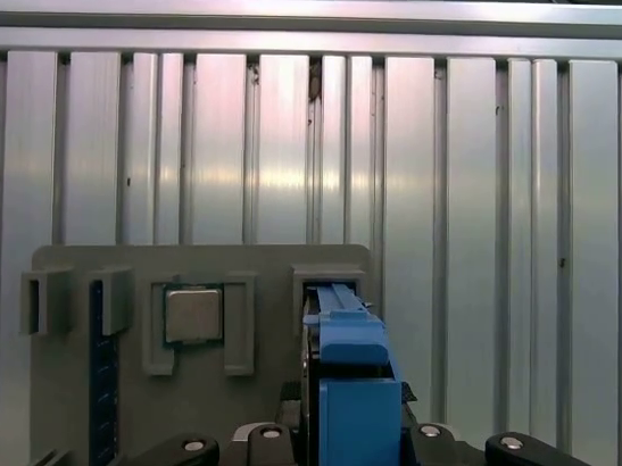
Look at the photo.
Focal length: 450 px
- Straight-line distance, the disk at (356, 393) to the grey holder at (259, 268)?
[a] 0.16 m [b] 0.09 m
- a
- Depth difference? the grey holder at (259, 268) vs. the disk at (356, 393).
[a] 0.23 m [b] 0.33 m [c] 0.16 m [d] 0.11 m
- c
- Estimate how far the square silver processor chip at (193, 314) lies from the blue-edged memory stick at (97, 382) in the physical scene.
[a] 0.02 m [b] 0.03 m [c] 0.01 m [d] 0.06 m
- d
- How far away does the spot at (63, 158) sit from the point where this was shot?
[a] 0.42 m [b] 0.29 m
- b
- How far off is the blue-edged memory stick at (97, 382) from whoever took this picture?
[a] 0.40 m [b] 0.10 m [c] 0.25 m [d] 0.16 m
- c
- What's the as-the-crow-flies distance from the spot at (134, 338) to the spot at (596, 447)?
[a] 0.14 m [b] 1.29 m [c] 0.62 m [d] 0.30 m
- d
